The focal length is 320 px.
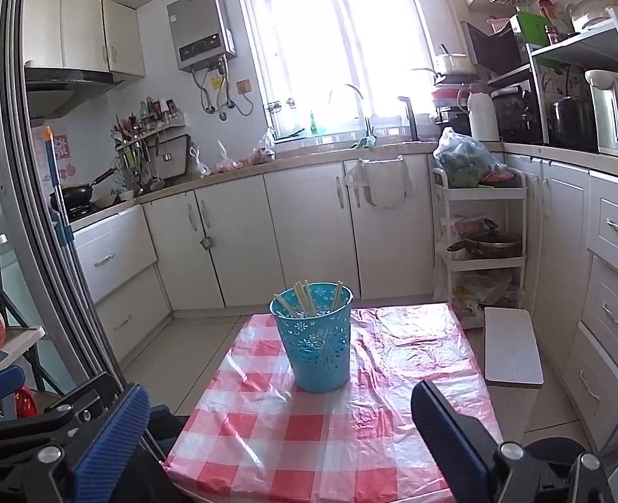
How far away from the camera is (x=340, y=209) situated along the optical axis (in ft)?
4.713

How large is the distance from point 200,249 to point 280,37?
144.3cm

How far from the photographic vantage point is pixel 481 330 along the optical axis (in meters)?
1.227

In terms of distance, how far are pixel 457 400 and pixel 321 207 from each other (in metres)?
1.121

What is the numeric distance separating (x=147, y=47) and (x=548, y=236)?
2.567 meters

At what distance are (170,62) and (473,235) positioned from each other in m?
2.089

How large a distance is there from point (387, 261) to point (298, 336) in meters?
1.075

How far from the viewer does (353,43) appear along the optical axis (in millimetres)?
1690

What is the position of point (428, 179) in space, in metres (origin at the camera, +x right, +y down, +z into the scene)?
(0.523, -0.326, 1.323)

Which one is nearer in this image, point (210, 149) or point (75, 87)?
point (75, 87)

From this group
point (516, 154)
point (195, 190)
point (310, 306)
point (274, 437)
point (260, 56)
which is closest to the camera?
point (274, 437)

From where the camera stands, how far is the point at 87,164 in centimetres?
177.2

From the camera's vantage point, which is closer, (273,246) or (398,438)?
(398,438)

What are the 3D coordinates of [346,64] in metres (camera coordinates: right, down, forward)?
(0.251, -1.164, 1.749)

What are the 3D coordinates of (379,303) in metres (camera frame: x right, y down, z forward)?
(0.354, 0.253, 1.561)

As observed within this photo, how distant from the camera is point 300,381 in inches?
20.43

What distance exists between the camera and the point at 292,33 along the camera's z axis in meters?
1.728

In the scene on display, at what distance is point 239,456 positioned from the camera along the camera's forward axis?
39.1cm

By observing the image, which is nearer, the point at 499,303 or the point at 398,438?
the point at 398,438

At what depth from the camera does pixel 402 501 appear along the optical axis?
284 mm

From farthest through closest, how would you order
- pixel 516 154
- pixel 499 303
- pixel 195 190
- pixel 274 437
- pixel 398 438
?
pixel 195 190
pixel 499 303
pixel 516 154
pixel 274 437
pixel 398 438

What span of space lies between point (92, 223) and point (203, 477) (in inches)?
50.62

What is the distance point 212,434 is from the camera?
438mm
